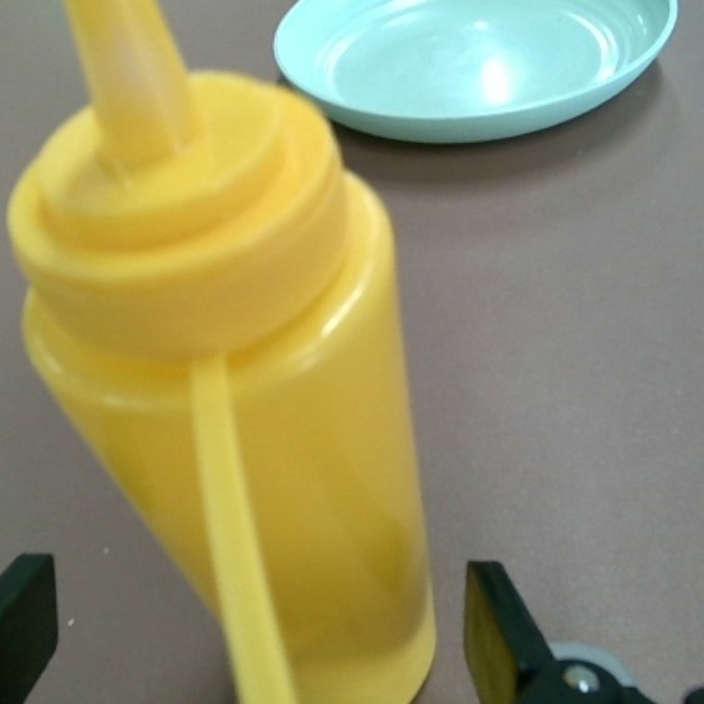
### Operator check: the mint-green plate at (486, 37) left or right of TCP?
right

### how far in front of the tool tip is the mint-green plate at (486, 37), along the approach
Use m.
0.235 m

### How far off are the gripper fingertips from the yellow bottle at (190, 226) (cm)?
12.1 cm

